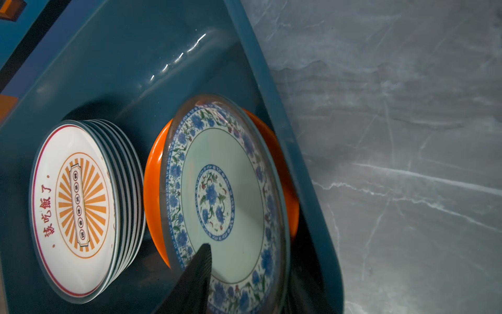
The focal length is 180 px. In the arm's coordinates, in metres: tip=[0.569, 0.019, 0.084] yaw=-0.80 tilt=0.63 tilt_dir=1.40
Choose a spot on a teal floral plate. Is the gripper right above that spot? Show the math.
Teal floral plate: at (225, 190)
Where the gripper would land: (250, 244)
Gap right in the picture ≈ -0.025 m
Gap up in the picture ≈ 0.026 m
Picture right, in the arm's axes = (cos(yaw), sin(yaw)) = (cos(-0.80), sin(-0.80)) = (0.697, -0.717)
Picture up, in the arm's axes = (-sin(yaw), cos(yaw)) = (0.717, 0.697)
Move = gap right × picture right + gap up × picture up = -0.025 × (0.697, -0.717) + 0.026 × (0.717, 0.697) = (0.001, 0.036) m
New position = tip + move = (0.569, 0.019) + (0.001, 0.036) = (0.570, 0.055) m
Distance to move = √(0.001² + 0.036²) = 0.036 m
Lined up (within 0.02 m)? 0.036 ≥ 0.02, so no
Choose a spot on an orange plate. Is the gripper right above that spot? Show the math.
Orange plate: at (153, 184)
Where the gripper would land: (250, 244)
Gap right in the picture ≈ -0.114 m
Gap up in the picture ≈ 0.023 m
Picture right, in the arm's axes = (cos(yaw), sin(yaw)) = (cos(-0.80), sin(-0.80)) = (0.697, -0.717)
Picture up, in the arm's axes = (-sin(yaw), cos(yaw)) = (0.717, 0.697)
Move = gap right × picture right + gap up × picture up = -0.114 × (0.697, -0.717) + 0.023 × (0.717, 0.697) = (-0.063, 0.098) m
New position = tip + move = (0.569, 0.019) + (-0.063, 0.098) = (0.506, 0.117) m
Distance to move = √((-0.063)² + 0.098²) = 0.117 m
Lined up (within 0.02 m)? 0.117 ≥ 0.02, so no
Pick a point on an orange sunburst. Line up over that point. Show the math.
Orange sunburst: at (78, 201)
Where the gripper would land: (250, 244)
Gap right in the picture ≈ -0.219 m
Gap up in the picture ≈ 0.001 m
Picture right, in the arm's axes = (cos(yaw), sin(yaw)) = (cos(-0.80), sin(-0.80)) = (0.697, -0.717)
Picture up, in the arm's axes = (-sin(yaw), cos(yaw)) = (0.717, 0.697)
Move = gap right × picture right + gap up × picture up = -0.219 × (0.697, -0.717) + 0.001 × (0.717, 0.697) = (-0.152, 0.158) m
New position = tip + move = (0.569, 0.019) + (-0.152, 0.158) = (0.417, 0.177) m
Distance to move = √((-0.152)² + 0.158²) = 0.219 m
Lined up before the move (within 0.02 m)? 0.219 ≥ 0.02, so no
